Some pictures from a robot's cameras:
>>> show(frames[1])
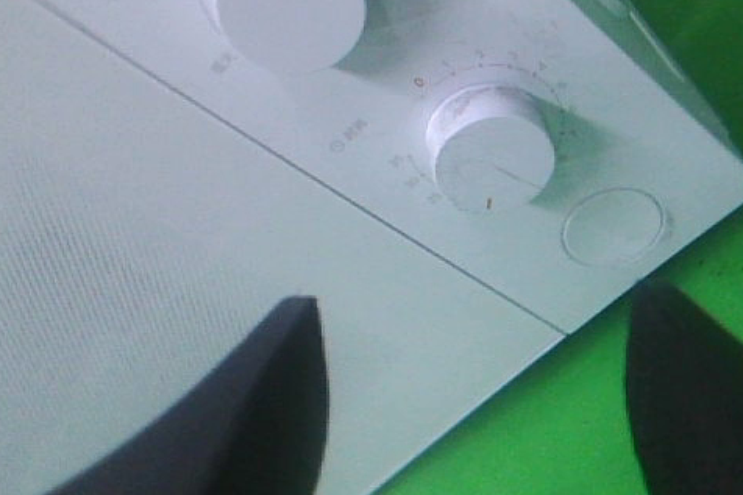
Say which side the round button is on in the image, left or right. right
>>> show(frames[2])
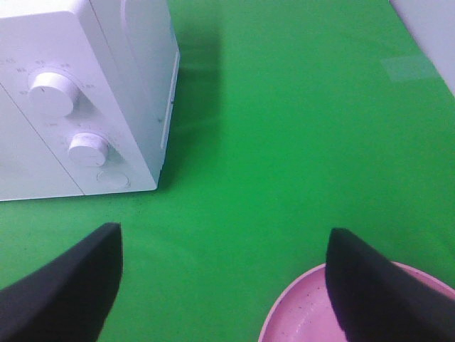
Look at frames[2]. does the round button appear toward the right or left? left
